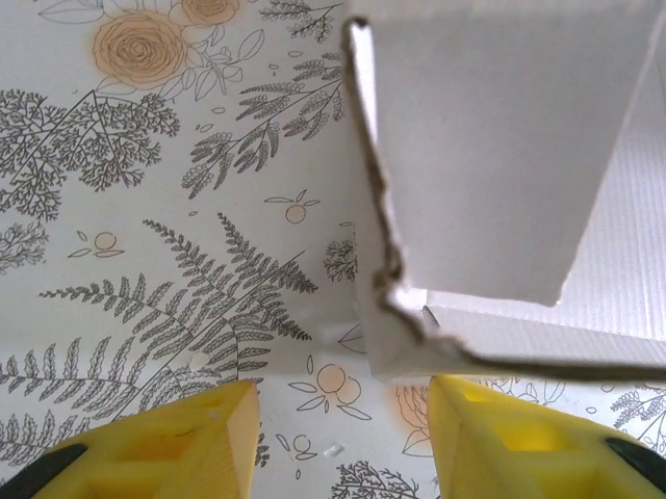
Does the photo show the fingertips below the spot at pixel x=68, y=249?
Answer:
Yep.
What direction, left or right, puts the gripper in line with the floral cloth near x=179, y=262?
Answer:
Left.
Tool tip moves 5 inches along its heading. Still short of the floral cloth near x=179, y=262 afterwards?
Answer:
Nope.
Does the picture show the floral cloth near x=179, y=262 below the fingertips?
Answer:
Nope.
